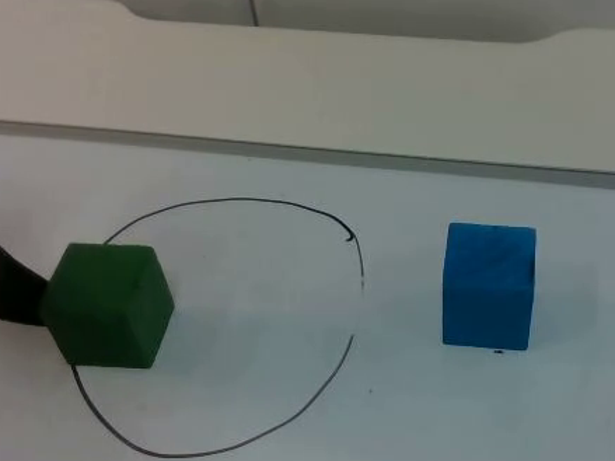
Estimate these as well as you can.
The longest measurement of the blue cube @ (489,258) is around 67 mm.
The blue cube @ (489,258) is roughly 47 mm across.
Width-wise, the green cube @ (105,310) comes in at 72 mm.
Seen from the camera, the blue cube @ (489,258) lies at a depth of 455 mm.
